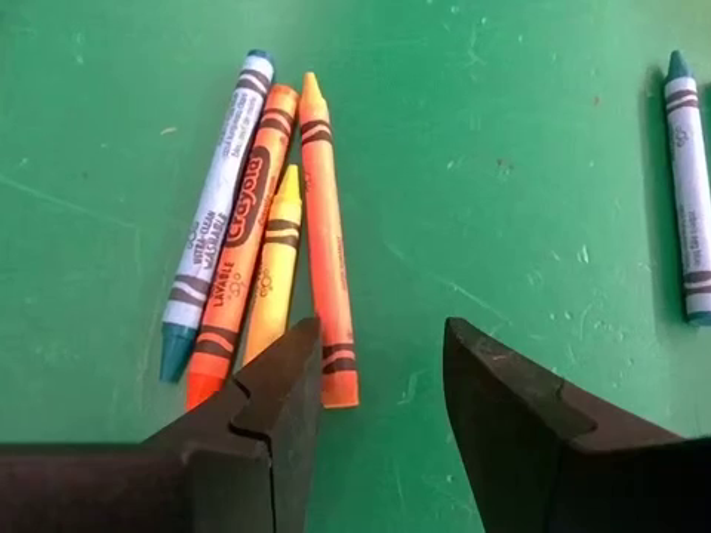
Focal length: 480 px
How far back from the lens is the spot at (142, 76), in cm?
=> Roughly 13.6 cm.
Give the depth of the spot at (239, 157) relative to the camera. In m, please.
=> Somewhere near 0.124 m.
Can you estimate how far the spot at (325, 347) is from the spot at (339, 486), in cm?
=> Looks like 3.2 cm.
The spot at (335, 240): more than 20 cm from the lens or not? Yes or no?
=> No
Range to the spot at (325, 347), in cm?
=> 11.4 cm from the camera.
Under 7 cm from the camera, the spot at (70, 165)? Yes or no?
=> No
